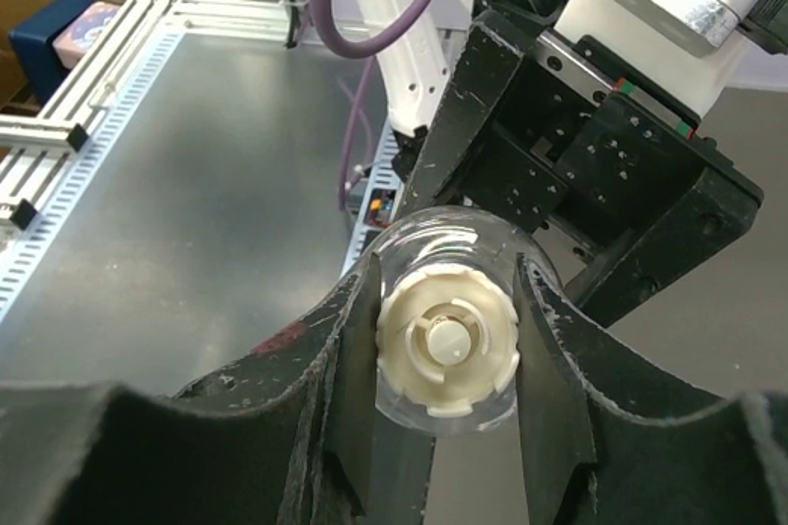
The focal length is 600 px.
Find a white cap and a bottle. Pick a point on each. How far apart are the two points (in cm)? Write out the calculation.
White cap: at (448, 321), depth ≈ 12.4 cm
Bottle: at (448, 359), depth ≈ 12.3 cm
Gap in the image plane ≈ 0.8 cm
Depth gap = 12.4 - 12.3 = 0.1 cm
Total distance = √(gap in the image plane² + depth gap²) = √(0.8² + 0.1²) = 0.8 cm
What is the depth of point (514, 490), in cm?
52.0
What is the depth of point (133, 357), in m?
0.589
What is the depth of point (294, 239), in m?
0.673
